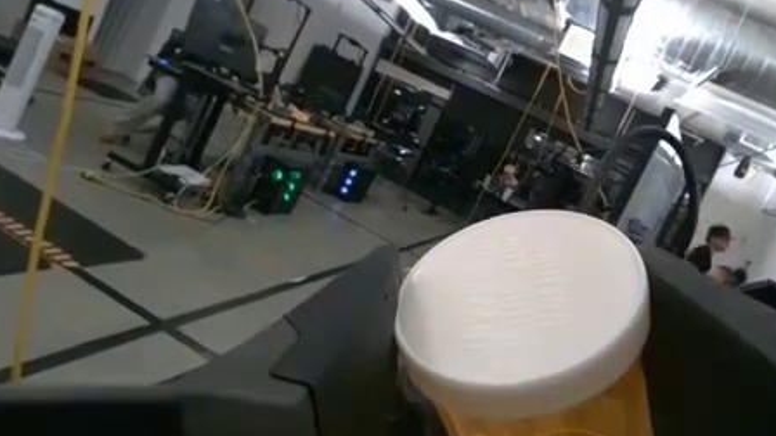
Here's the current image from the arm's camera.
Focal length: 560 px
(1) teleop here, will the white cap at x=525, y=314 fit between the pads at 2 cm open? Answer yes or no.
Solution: No.
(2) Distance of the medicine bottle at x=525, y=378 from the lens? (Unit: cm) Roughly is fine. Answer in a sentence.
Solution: The distance between the lens and the medicine bottle at x=525, y=378 is 8 cm.
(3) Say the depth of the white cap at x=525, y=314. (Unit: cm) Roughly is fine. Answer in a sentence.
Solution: Seen from the camera, the white cap at x=525, y=314 lies at a depth of 9 cm.
